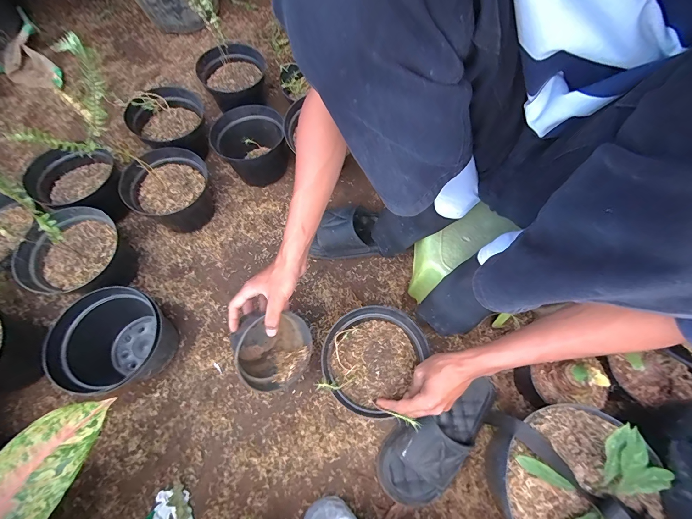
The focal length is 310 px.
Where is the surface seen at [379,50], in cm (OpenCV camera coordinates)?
(1.9, -11.9, 17.4)

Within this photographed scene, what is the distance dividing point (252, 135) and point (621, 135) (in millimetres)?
770

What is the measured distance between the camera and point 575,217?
197 millimetres

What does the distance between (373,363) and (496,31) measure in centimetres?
45.4

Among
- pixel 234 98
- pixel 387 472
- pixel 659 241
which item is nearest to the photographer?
pixel 659 241

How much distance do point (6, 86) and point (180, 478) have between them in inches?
48.01

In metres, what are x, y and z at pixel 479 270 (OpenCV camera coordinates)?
(0.151, 0.012, 0.345)

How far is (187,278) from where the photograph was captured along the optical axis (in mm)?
686

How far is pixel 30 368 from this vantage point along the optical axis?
0.569m

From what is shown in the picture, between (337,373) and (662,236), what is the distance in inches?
18.12

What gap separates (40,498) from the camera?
1.100ft

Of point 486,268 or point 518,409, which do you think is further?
point 518,409

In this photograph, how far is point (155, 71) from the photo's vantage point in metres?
0.937

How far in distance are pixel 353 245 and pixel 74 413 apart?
50.4 cm

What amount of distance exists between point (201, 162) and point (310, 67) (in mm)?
582

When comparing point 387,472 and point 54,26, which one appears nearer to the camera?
point 387,472

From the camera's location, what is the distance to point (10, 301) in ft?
2.151

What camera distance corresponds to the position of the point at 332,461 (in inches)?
21.69

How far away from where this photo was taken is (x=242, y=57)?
0.819 m

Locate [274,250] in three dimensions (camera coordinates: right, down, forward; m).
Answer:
(-0.170, -0.022, 0.722)

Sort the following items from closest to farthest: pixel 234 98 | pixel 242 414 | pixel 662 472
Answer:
pixel 662 472 → pixel 242 414 → pixel 234 98

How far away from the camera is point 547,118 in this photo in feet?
0.903

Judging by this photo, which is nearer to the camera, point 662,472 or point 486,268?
point 486,268
